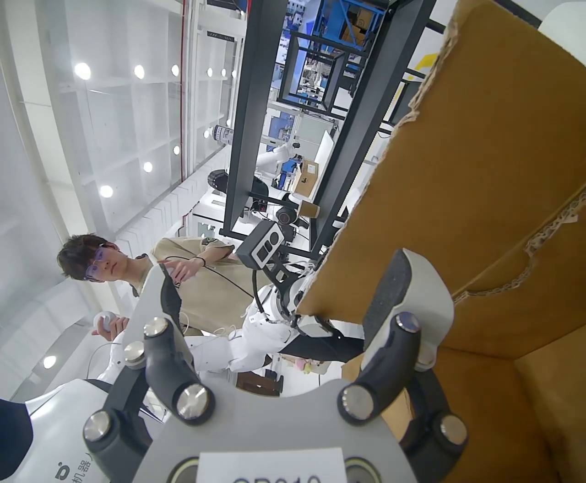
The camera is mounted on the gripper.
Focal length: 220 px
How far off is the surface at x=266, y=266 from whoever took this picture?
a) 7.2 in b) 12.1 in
b
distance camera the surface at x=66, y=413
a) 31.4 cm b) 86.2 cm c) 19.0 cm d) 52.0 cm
a
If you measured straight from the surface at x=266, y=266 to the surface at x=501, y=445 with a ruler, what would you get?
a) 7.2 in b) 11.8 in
b
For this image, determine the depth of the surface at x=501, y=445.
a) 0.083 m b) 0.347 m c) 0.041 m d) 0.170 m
d
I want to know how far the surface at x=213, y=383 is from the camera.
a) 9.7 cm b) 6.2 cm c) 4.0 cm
b
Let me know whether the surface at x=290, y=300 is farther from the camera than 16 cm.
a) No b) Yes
b
